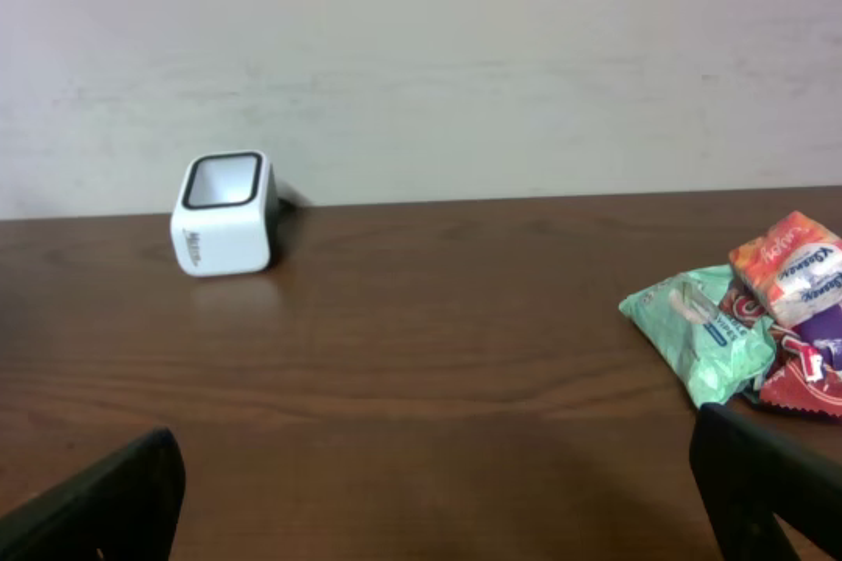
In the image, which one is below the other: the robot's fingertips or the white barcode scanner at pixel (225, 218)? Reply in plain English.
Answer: The robot's fingertips appear below the white barcode scanner at pixel (225, 218) in the image.
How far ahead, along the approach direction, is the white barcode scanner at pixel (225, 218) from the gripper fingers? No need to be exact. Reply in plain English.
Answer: Looking down the gripper's axis, the fingertips are behind the white barcode scanner at pixel (225, 218) by 0.37 m.
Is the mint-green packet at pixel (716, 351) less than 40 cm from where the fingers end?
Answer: yes
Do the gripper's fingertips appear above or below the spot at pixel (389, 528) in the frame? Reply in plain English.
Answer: In the frame, the gripper's fingertips are above the spot at pixel (389, 528).
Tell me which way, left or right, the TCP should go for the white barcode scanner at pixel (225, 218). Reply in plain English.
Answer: To reach the white barcode scanner at pixel (225, 218), the hand has to go left.
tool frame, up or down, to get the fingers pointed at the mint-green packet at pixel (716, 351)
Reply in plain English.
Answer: In the tool frame, pointing straight at the mint-green packet at pixel (716, 351) requires the gripper to move down.
